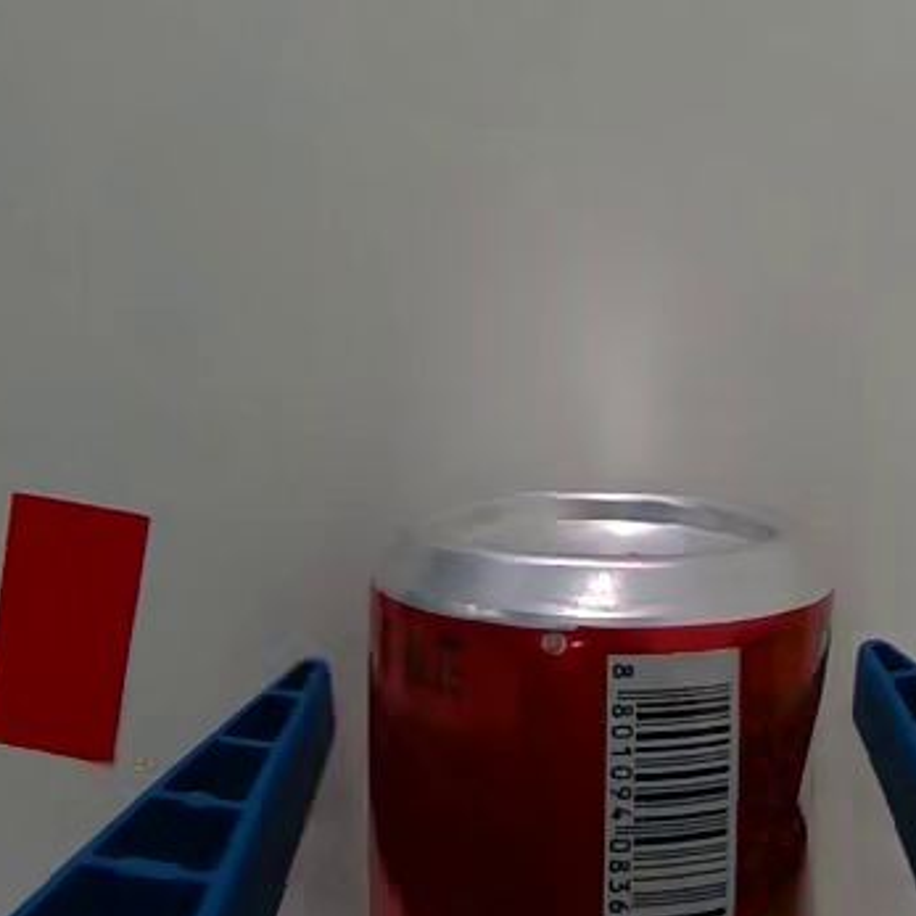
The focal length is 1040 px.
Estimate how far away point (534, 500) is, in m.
0.15
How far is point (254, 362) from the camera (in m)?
0.14
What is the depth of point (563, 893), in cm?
9.6
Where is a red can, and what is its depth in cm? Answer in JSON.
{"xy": [603, 853], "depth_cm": 9.5}
